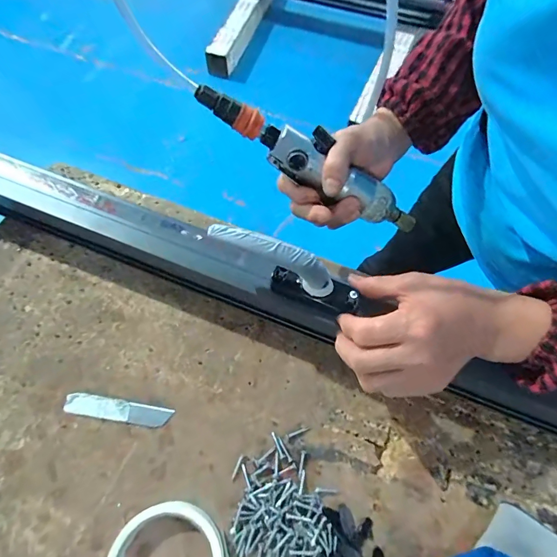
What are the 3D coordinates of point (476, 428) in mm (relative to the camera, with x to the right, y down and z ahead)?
(201, 152, 381)

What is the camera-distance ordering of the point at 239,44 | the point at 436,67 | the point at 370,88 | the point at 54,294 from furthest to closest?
the point at 239,44 → the point at 370,88 → the point at 54,294 → the point at 436,67

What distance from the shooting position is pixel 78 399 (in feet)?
1.248

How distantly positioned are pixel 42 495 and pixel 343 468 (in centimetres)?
27.5

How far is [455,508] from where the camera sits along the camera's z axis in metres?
0.349

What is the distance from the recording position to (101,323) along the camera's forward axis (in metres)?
0.418

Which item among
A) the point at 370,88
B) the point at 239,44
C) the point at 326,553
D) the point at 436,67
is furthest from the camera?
the point at 239,44

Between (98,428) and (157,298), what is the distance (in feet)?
0.465

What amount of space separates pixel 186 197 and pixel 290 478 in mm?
1501

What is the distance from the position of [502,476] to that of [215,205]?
158.0 centimetres

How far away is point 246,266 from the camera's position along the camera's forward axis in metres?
0.373

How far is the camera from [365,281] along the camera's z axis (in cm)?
34.5

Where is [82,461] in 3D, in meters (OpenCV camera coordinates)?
(-0.184, 0.171, 0.361)

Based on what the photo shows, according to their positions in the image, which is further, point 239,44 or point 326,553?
point 239,44

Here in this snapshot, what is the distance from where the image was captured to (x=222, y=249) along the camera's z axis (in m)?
0.381

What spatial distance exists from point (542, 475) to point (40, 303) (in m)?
0.550

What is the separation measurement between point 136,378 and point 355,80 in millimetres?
2018

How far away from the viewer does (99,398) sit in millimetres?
383

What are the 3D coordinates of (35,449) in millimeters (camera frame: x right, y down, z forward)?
(-229, 161, 364)

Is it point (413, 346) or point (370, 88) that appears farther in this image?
point (370, 88)

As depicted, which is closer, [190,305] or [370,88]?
[190,305]

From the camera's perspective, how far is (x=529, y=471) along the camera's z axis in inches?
14.33

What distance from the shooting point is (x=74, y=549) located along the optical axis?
0.331 m
